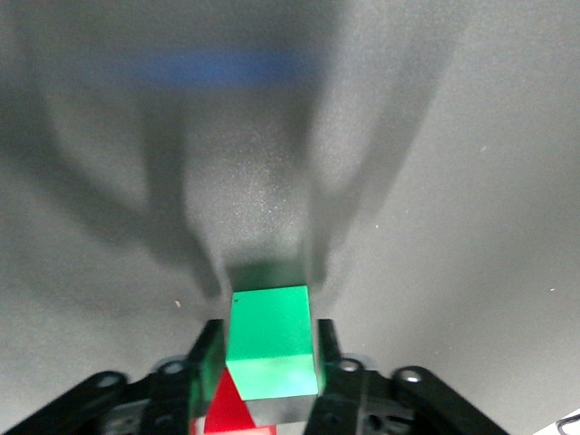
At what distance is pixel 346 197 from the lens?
13.5cm

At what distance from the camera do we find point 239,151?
11.9 cm

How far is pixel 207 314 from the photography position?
0.576 feet

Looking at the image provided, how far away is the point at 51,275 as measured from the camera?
0.491ft

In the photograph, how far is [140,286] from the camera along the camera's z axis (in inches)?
6.25

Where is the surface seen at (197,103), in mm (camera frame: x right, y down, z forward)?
(-29, -36, 108)

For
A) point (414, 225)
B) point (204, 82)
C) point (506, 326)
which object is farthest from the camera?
point (506, 326)

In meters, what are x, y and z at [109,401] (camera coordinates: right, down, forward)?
(-0.053, 0.052, 0.100)

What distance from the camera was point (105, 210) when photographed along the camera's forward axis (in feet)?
0.43

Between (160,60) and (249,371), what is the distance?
0.367 ft

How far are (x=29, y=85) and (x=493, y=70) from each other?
139mm

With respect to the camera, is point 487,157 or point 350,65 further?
point 487,157

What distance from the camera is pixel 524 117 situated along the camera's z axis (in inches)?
4.69

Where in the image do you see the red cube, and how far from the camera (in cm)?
(228, 410), 16.0 cm

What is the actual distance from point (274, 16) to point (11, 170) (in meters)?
0.10

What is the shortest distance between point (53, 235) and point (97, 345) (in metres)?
0.08

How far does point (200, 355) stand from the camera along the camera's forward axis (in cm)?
12.6

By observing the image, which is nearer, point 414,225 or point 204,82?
point 204,82

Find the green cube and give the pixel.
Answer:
(270, 341)
